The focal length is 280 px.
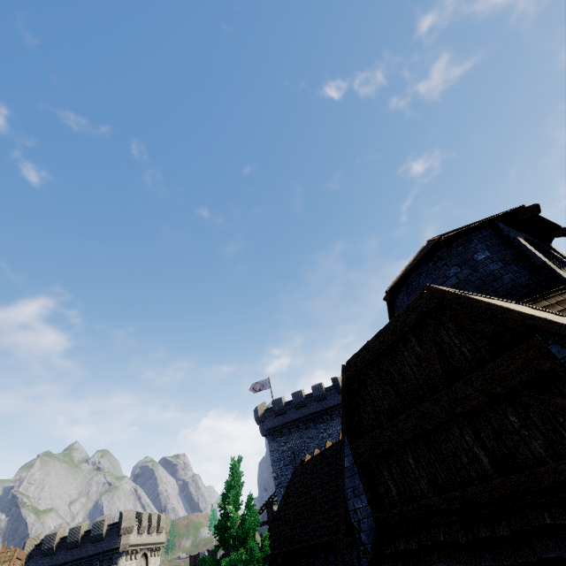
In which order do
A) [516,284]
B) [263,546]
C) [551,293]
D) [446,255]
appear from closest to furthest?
1. [551,293]
2. [516,284]
3. [446,255]
4. [263,546]

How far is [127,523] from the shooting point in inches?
1211

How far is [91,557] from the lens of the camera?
2942 centimetres

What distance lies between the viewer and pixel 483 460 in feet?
13.6

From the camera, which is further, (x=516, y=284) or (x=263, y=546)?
(x=263, y=546)

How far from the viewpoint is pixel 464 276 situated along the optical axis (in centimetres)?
812

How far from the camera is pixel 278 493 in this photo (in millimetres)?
28812

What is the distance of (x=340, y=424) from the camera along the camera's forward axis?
30516 millimetres

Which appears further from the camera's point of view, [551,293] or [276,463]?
[276,463]

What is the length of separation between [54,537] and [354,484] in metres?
42.2

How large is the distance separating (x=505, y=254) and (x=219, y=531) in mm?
15366

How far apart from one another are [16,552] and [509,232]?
28.1m

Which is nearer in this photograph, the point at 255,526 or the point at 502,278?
the point at 502,278

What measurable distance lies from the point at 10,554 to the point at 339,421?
26022 mm

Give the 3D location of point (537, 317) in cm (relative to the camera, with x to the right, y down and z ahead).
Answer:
(335, 46, 373)

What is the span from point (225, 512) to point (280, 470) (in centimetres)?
2039

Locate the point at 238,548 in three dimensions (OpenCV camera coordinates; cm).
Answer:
(-184, 1092, 1163)

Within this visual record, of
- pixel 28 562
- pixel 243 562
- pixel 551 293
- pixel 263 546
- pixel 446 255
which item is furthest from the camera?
pixel 28 562

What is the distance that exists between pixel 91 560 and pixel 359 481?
3994 cm

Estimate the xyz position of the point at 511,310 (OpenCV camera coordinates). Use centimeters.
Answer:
(323, 39, 400)

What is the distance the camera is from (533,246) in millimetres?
9227

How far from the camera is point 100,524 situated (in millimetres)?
30609

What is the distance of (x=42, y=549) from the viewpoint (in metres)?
29.7
